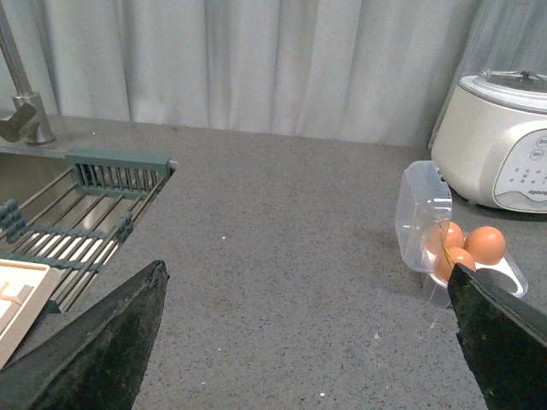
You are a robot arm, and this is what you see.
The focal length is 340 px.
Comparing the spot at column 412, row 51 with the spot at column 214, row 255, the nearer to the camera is the spot at column 214, row 255.
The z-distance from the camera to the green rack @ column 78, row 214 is 59 cm.
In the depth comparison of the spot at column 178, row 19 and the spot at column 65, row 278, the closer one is the spot at column 65, row 278.
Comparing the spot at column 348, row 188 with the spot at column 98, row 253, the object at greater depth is the spot at column 348, row 188.
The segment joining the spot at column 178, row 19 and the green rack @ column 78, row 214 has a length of 42 cm.
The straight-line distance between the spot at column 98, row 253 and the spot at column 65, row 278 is 5 cm.
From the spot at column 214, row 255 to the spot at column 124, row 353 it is 35 cm.
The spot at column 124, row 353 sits 8 cm from the camera.
